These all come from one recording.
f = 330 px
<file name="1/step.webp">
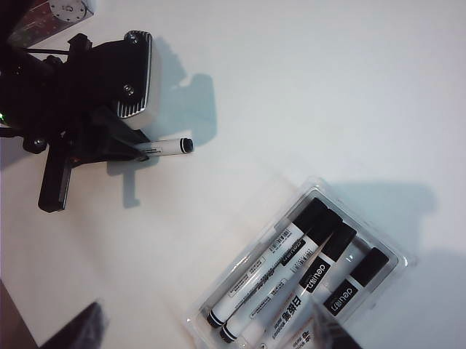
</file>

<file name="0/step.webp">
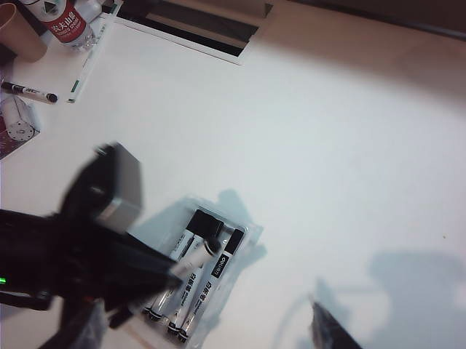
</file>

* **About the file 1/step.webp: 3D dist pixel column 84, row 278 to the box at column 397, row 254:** 30 cm
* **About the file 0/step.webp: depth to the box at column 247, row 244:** 43 cm
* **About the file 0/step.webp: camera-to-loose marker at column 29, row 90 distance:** 64 cm
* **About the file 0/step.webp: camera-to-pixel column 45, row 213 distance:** 52 cm
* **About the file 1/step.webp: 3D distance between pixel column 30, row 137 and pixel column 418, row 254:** 33 cm
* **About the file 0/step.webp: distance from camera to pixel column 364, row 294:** 37 cm
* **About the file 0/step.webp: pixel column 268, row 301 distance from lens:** 39 cm
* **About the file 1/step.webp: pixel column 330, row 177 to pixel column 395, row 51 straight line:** 14 cm
